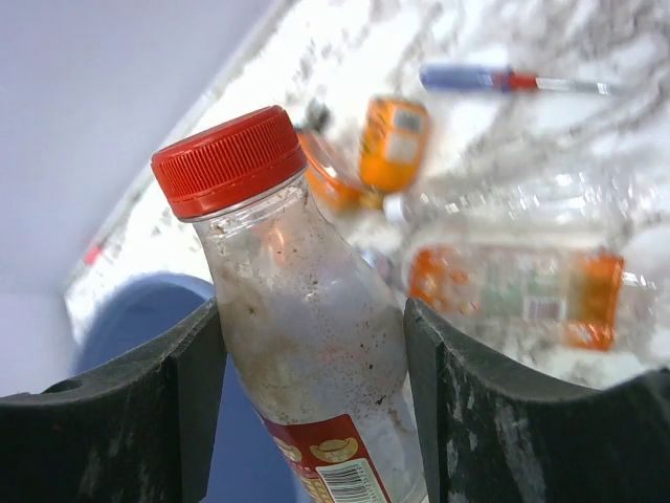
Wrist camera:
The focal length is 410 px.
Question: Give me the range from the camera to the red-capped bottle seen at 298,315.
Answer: Approx. 11.6cm.

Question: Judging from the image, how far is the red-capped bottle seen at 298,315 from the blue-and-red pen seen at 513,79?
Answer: Approx. 37.1cm.

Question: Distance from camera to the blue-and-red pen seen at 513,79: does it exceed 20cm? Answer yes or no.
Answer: Yes.

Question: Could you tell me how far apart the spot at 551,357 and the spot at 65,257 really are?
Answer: Approx. 93.6cm.

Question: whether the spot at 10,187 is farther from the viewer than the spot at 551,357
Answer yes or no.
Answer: Yes.

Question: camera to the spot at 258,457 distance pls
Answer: Approx. 40.5cm.

